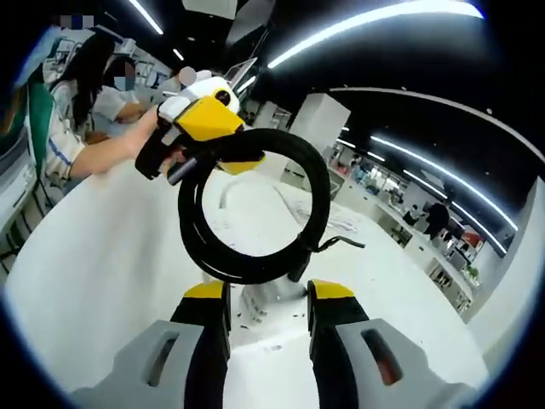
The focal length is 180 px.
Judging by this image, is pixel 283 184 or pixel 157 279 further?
pixel 283 184

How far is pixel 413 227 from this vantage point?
216.6cm

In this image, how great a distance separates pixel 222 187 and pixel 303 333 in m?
0.36

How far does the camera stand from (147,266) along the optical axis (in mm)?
158

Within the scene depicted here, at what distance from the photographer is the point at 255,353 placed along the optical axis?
130 mm

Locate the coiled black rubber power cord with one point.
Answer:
(255,209)

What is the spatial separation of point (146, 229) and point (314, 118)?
4.58 meters

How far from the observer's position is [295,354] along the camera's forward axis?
0.463ft

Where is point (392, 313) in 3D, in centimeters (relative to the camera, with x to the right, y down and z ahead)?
(25.4, 22.7, 25.6)

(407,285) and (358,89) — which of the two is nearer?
(407,285)

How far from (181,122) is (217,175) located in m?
0.40

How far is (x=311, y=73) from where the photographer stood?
3.38 metres

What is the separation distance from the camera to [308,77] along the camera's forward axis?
11.820 ft

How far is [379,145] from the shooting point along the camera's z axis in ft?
13.93

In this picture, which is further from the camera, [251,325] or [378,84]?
[378,84]

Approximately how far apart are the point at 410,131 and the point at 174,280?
4.75 meters

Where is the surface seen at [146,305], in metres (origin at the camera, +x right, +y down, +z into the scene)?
(-0.116, 0.095, 0.120)

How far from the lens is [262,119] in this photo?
499.9 cm

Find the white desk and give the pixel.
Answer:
[102, 256]
